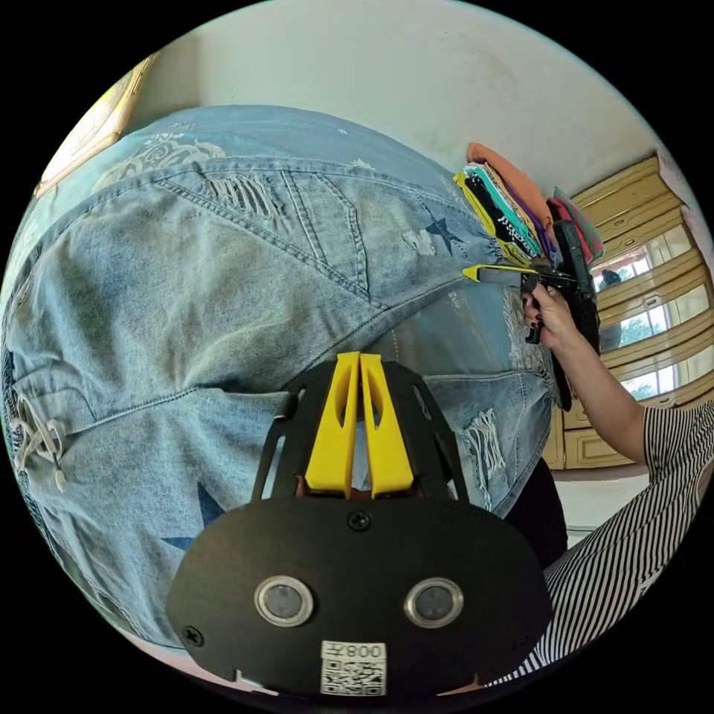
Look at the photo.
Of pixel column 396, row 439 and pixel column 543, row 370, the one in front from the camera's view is pixel column 396, row 439.
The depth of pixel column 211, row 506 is 5.0 inches.
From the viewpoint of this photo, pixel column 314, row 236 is 9.5 inches away.
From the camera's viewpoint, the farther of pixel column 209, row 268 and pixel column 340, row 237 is pixel column 340, row 237.
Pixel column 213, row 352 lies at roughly 6.1 inches from the camera.
